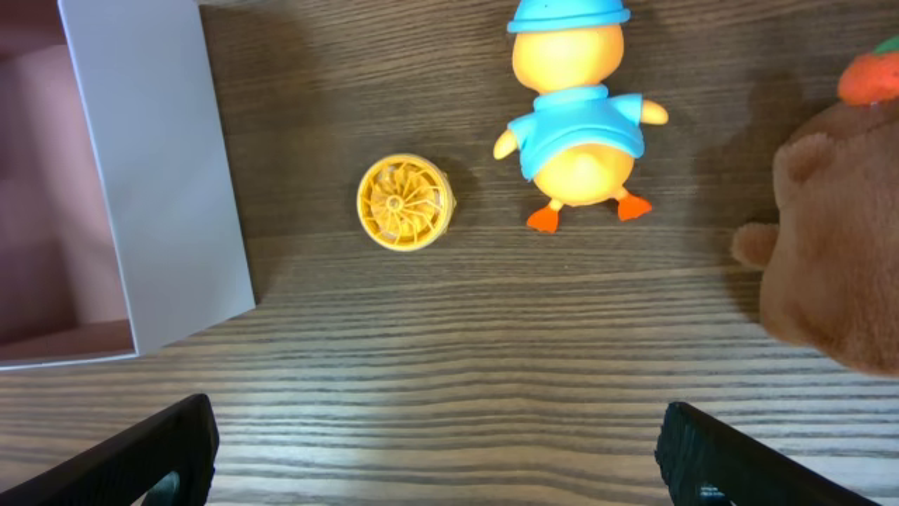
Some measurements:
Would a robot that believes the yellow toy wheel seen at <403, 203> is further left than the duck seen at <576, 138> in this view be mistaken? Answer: no
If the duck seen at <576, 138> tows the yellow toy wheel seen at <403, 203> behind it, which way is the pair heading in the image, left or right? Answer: right
